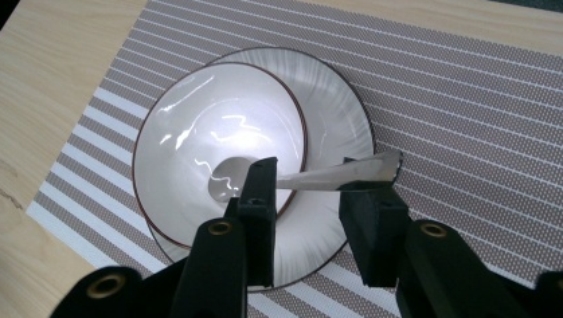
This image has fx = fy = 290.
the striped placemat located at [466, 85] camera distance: 21.3 cm.
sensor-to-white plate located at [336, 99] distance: 21.6 cm.
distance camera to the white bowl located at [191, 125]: 20.5 cm.
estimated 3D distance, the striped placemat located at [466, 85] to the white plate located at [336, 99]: 9.6 cm.
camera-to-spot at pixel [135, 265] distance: 25.2 cm.
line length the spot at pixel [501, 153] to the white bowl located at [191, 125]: 21.3 cm.
